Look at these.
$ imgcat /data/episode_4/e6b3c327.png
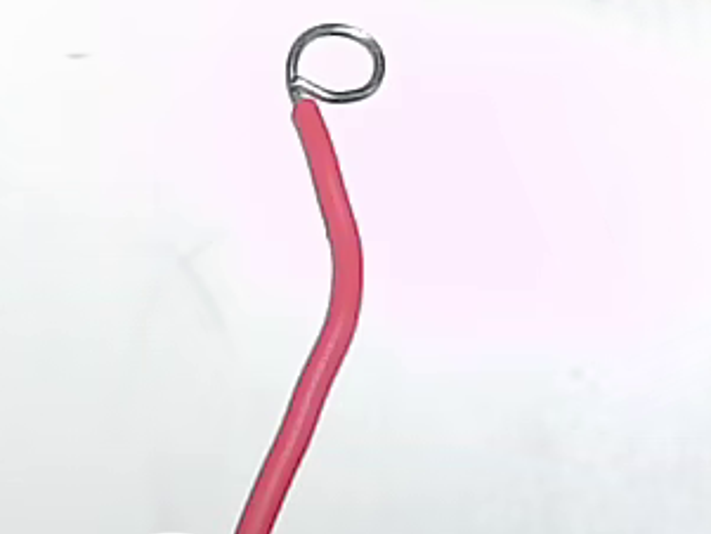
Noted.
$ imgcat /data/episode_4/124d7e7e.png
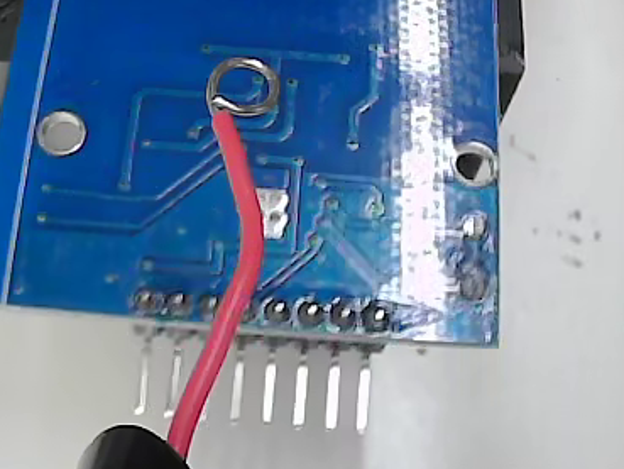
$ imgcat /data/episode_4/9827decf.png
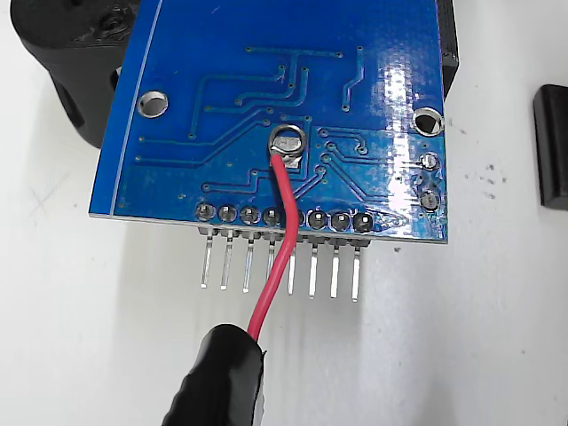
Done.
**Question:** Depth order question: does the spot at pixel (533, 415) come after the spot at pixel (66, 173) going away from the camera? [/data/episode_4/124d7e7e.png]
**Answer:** Yes

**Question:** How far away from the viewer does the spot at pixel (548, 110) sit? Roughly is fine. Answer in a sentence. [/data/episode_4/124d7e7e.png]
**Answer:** That's 29 centimetres.

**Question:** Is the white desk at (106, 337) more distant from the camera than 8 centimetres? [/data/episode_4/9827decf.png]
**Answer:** Yes

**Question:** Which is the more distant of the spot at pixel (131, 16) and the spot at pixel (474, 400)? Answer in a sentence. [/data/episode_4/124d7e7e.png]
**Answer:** The spot at pixel (474, 400), it's more distant.

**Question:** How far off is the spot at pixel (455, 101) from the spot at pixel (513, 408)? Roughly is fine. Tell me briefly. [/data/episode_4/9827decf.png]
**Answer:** roughly 12 centimetres

